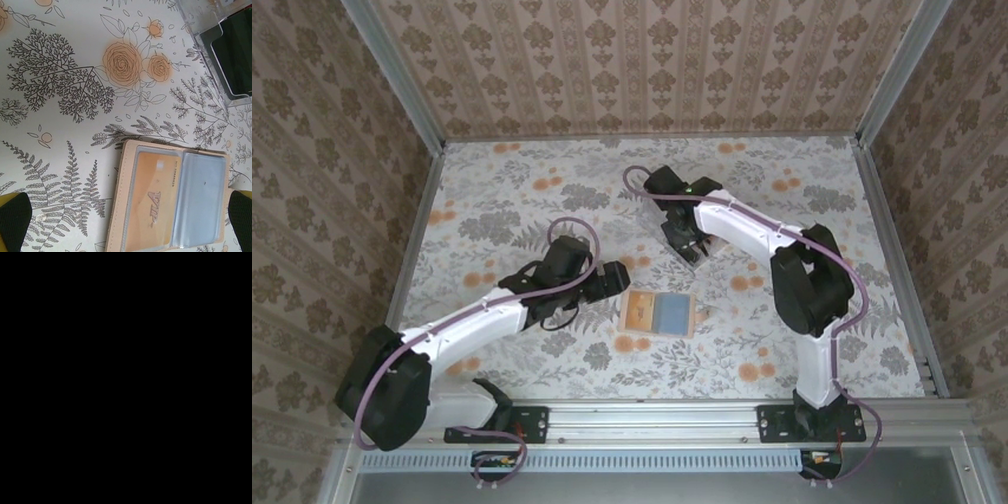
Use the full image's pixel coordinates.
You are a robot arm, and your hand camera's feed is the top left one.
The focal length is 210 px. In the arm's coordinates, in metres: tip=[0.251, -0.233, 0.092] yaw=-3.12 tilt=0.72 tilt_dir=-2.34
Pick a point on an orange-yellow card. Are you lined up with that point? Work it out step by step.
Orange-yellow card: at (152, 197)
Spot straight below the gripper: (74, 173)
Offset right in the image ≈ 0.068 m
Offset up in the image ≈ -0.028 m
Image right, in the arm's axes = (cos(yaw), sin(yaw)) = (cos(-3.12), sin(-3.12)) = (-1.000, -0.022)
Image up, in the arm's axes = (-sin(yaw), cos(yaw)) = (0.022, -1.000)
Move = offset right × image right + offset up × image up = 0.068 × (-1.000, -0.022) + (-0.028) × (0.022, -1.000) = (-0.069, 0.027) m
Target = tip + move = (0.251, -0.233) + (-0.069, 0.027) = (0.182, -0.206) m
Distance to move = √((-0.069)² + 0.027²) = 0.074 m
Lined up (within 0.02 m)? 0.074 ≥ 0.02, so no
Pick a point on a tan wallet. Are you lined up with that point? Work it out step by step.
Tan wallet: at (123, 174)
Spot straight below the gripper: (74, 173)
Offset right in the image ≈ 0.038 m
Offset up in the image ≈ -0.003 m
Image right, in the arm's axes = (cos(yaw), sin(yaw)) = (cos(-3.12), sin(-3.12)) = (-1.000, -0.022)
Image up, in the arm's axes = (-sin(yaw), cos(yaw)) = (0.022, -1.000)
Move = offset right × image right + offset up × image up = 0.038 × (-1.000, -0.022) + (-0.003) × (0.022, -1.000) = (-0.038, 0.002) m
Target = tip + move = (0.251, -0.233) + (-0.038, 0.002) = (0.213, -0.231) m
Distance to move = √((-0.038)² + 0.002²) = 0.038 m
Lined up (within 0.02 m)? 0.038 ≥ 0.02, so no
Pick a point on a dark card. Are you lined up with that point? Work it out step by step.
Dark card: at (244, 55)
Spot straight below the gripper: (74, 173)
Offset right in the image ≈ 0.170 m
Offset up in the image ≈ 0.112 m
Image right, in the arm's axes = (cos(yaw), sin(yaw)) = (cos(-3.12), sin(-3.12)) = (-1.000, -0.022)
Image up, in the arm's axes = (-sin(yaw), cos(yaw)) = (0.022, -1.000)
Move = offset right × image right + offset up × image up = 0.170 × (-1.000, -0.022) + 0.112 × (0.022, -1.000) = (-0.168, -0.116) m
Target = tip + move = (0.251, -0.233) + (-0.168, -0.116) = (0.083, -0.349) m
Distance to move = √((-0.168)² + (-0.116)²) = 0.204 m
Lined up (within 0.02 m)? 0.204 ≥ 0.02, so no
